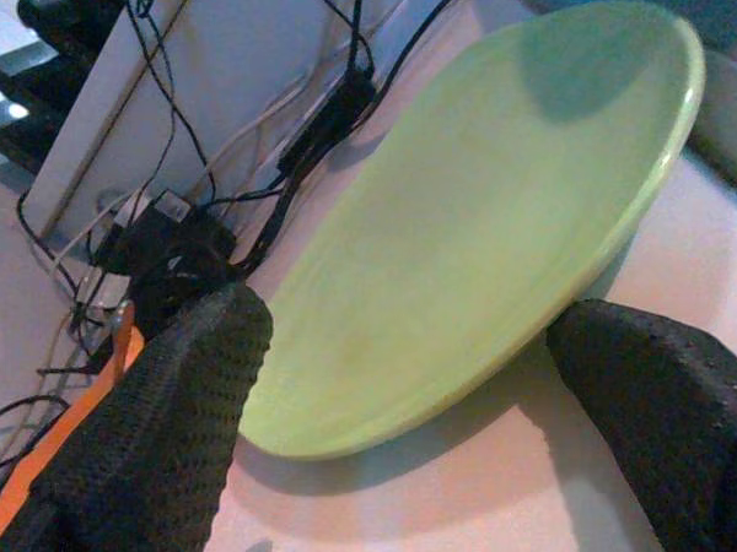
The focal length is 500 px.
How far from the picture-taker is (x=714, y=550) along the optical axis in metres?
0.06

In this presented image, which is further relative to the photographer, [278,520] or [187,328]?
[278,520]

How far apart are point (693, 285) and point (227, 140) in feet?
1.87

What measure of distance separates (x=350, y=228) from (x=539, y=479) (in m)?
0.18

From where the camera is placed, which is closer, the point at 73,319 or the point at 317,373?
the point at 317,373

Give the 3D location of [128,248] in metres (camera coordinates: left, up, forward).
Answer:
(0.277, 0.031, 0.581)

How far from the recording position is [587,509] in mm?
96

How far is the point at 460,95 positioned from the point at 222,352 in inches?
7.33

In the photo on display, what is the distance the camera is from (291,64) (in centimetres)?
54.0

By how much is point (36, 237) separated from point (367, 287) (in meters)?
0.64

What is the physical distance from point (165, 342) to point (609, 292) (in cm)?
9.8

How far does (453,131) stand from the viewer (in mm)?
219

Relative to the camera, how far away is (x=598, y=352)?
0.09 m

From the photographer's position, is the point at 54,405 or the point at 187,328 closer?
the point at 187,328

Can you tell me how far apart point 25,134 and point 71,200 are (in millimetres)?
99

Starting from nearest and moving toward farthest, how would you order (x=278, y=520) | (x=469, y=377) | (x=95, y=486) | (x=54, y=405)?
1. (x=95, y=486)
2. (x=469, y=377)
3. (x=278, y=520)
4. (x=54, y=405)

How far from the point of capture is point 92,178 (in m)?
0.66

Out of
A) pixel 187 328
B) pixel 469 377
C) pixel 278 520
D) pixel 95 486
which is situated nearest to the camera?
pixel 95 486

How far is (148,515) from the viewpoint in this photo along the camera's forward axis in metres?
0.06

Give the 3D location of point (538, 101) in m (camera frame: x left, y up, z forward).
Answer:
(-0.057, 0.058, 0.165)

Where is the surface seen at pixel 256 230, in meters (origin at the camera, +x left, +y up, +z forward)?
(0.130, 0.053, 0.583)

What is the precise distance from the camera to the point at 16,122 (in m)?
0.66

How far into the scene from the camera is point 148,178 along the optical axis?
645 mm
